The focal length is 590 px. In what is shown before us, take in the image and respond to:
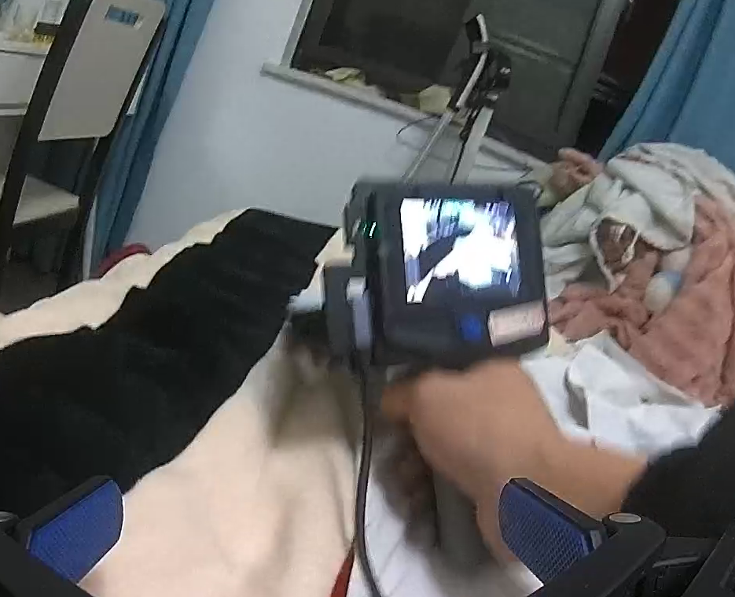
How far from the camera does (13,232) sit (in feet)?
3.58

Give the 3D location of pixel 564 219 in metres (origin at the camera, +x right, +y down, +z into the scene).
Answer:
(0.456, -0.187, 1.296)

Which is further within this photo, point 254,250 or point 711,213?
point 711,213

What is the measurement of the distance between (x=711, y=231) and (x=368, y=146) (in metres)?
1.01

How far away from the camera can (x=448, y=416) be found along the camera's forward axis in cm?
27.1

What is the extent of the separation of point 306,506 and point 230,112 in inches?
66.59

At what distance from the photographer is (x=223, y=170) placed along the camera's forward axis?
5.913ft

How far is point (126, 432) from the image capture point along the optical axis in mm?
252

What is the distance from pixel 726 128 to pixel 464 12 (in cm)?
89.4

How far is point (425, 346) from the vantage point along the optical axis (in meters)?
0.27

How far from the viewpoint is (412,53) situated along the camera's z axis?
5.759ft

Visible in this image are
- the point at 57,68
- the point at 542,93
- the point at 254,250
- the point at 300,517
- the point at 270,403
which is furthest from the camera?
the point at 542,93

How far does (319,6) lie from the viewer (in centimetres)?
171.1

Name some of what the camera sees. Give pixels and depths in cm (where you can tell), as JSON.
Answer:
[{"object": "chair", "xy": [71, 109], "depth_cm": 107.0}, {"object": "shirt", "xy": [637, 400]}, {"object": "blanket", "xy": [56, 377], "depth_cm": 25.0}]

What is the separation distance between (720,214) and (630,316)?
0.34 metres

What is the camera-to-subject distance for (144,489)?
23.4 centimetres

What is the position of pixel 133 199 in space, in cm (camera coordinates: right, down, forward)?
(-75.1, -33.1, 177.9)

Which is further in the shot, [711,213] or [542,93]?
[542,93]
